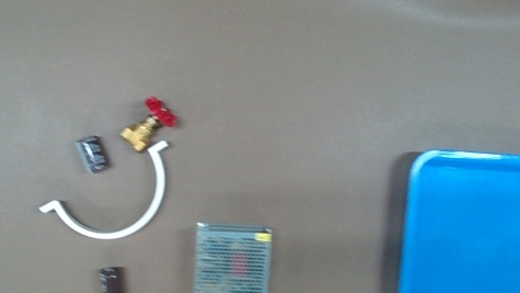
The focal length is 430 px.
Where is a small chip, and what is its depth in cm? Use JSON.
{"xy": [93, 157], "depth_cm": 58.7}
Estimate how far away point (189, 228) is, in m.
0.624
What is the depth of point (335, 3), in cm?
61.4
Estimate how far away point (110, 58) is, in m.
0.604
